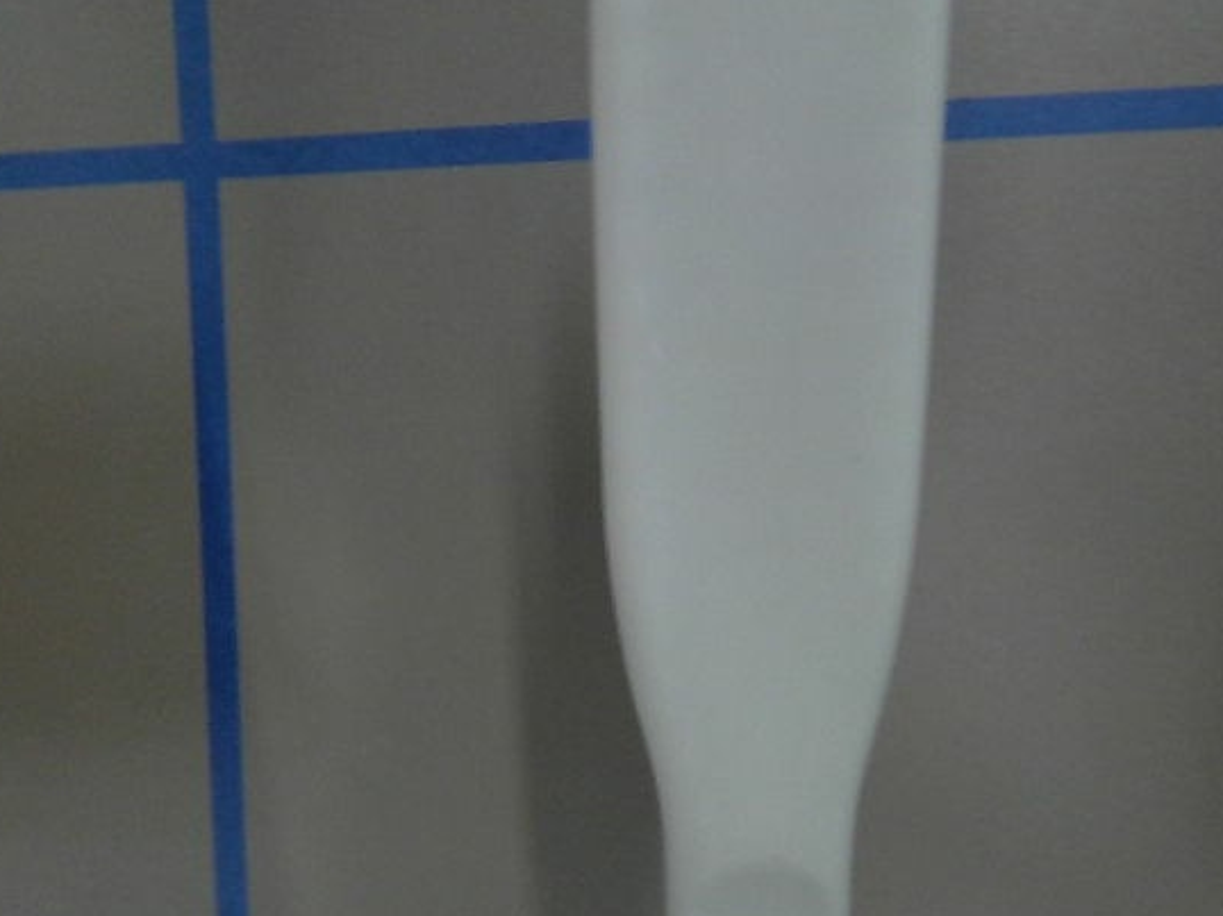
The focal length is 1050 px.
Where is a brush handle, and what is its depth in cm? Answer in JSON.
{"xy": [764, 126], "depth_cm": 10.0}
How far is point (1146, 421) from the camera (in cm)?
26.6
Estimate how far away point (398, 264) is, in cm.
28.1
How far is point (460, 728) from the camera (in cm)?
29.4
